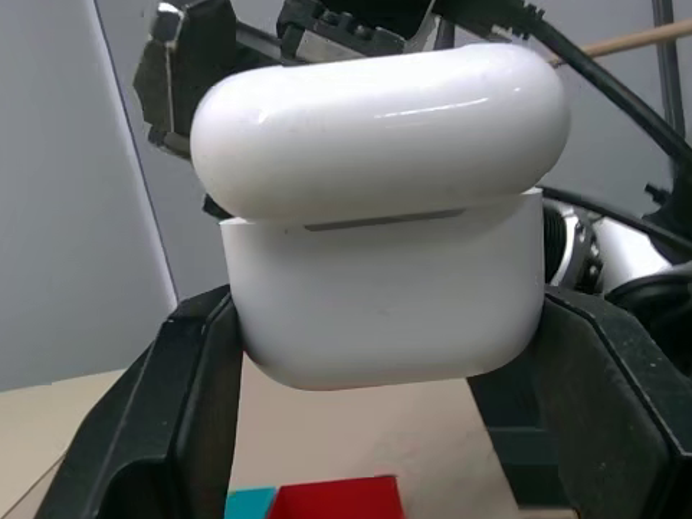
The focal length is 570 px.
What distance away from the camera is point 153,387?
0.066 m

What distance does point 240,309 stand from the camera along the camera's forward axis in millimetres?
89

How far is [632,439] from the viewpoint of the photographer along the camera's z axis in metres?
0.064

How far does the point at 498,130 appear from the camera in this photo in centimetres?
7.0

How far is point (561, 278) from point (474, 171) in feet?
0.779

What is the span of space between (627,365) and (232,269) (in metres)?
0.056

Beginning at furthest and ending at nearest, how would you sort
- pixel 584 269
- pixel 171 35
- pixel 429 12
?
pixel 584 269, pixel 429 12, pixel 171 35

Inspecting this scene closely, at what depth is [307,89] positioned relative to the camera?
70mm

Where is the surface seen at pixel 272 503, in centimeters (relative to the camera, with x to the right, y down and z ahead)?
(-4.1, 13.9, 31.6)

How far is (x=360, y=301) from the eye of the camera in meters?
0.086

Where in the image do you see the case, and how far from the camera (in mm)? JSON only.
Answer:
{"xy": [381, 256], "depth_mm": 85}

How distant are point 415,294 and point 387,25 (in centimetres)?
11.7

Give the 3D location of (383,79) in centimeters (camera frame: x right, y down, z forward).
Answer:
(0.5, -2.2, 7.0)

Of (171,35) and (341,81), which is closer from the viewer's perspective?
(341,81)

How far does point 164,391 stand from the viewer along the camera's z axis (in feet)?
0.215

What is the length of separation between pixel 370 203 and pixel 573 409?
0.040 metres

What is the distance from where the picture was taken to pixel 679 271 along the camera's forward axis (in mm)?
282

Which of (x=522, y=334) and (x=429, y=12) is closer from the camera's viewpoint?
(x=522, y=334)
